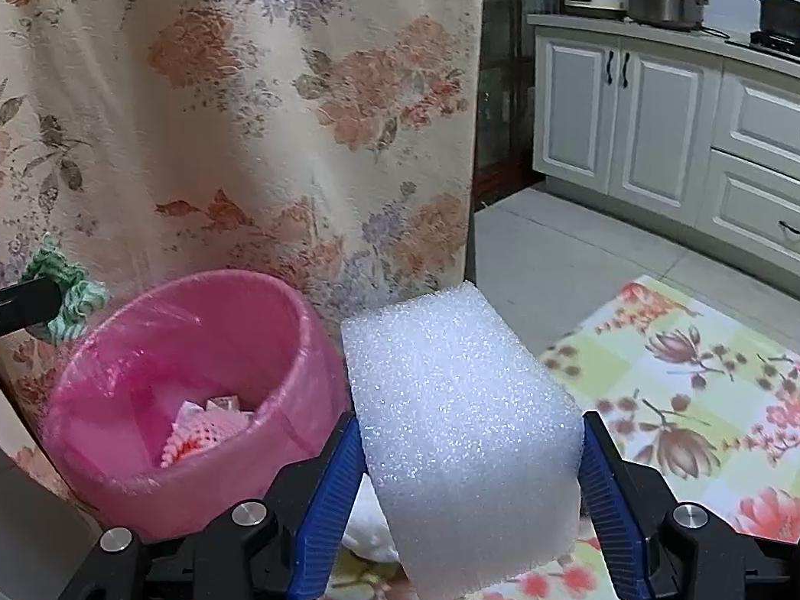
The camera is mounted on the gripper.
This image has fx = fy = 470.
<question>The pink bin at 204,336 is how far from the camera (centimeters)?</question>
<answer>It's roughly 42.3 centimeters from the lens.</answer>
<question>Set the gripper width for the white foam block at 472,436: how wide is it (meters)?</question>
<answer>About 0.052 meters.</answer>
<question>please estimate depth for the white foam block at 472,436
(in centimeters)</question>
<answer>I'd say 10.5 centimeters.</answer>
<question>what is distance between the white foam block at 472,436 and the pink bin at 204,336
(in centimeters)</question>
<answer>Around 41.5 centimeters.</answer>
